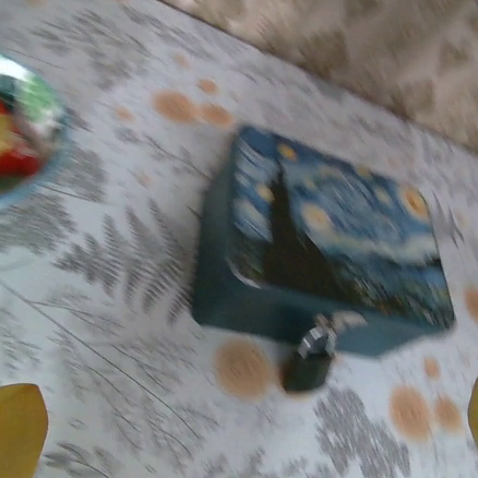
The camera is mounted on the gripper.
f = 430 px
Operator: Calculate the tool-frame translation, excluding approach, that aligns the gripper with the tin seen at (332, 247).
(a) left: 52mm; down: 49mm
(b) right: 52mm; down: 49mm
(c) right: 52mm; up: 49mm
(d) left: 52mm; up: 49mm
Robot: b
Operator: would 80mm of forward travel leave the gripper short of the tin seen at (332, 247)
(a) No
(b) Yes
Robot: b
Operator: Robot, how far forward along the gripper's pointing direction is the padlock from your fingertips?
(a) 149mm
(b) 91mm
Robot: a
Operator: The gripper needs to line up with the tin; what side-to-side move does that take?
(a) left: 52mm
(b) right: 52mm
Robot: b
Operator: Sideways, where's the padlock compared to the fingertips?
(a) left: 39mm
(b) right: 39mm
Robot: b
